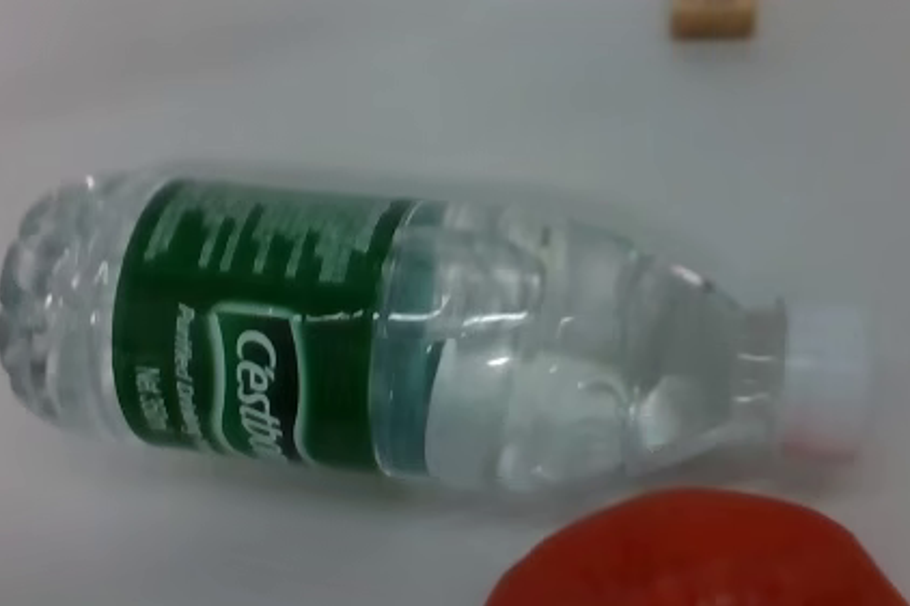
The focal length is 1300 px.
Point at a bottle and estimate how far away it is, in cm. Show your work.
Pixel: (462, 346)
Edge pixels: (416, 480), (446, 203)
Span in pixels = √((446 − 416)² + (480 − 203)²) = 279 px
Real span ≈ 5.7 cm
Distance from the camera = focal length × real span / span in pixels = 1300 × 5.7 / 279 = 26.6 cm
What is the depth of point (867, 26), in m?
0.341
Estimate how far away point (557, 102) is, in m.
0.342
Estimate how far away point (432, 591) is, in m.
0.284
